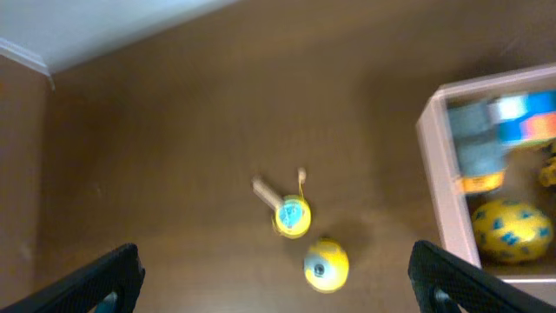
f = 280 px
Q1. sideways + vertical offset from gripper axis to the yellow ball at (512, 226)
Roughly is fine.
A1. 9 inches right, 4 inches down

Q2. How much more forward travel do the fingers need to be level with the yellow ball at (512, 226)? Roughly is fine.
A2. Roughly 6 inches

